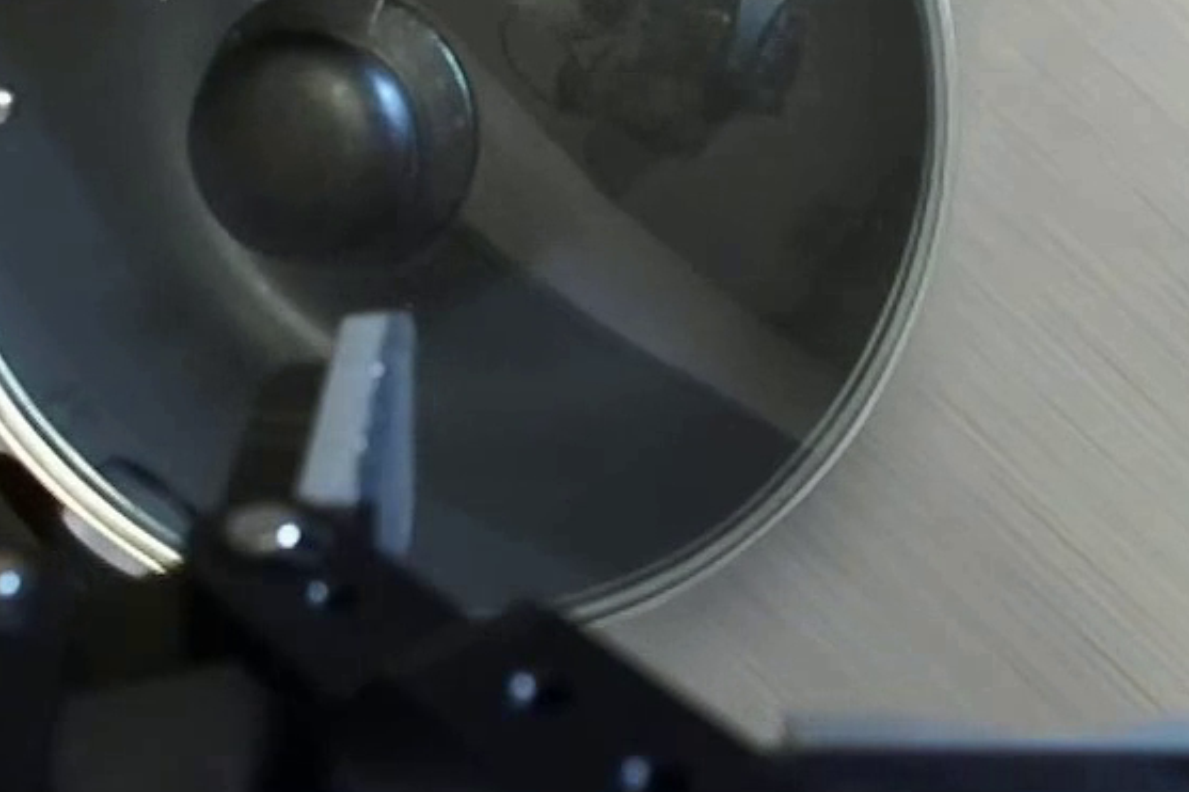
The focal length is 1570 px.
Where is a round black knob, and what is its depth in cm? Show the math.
Position in the image: (331, 135)
Edges: (191, 122), (474, 122)
Size in the image = 474 - 191 = 283 px
Physical size ≈ 5.3 cm
Distance from the camera = focal length × physical size / size in the image = 1570 × 5.3 / 283 = 29.4 cm
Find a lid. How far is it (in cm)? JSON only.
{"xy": [464, 92], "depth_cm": 30.4}
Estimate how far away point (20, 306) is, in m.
0.37
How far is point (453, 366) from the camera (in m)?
0.41
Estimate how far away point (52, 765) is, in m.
0.10
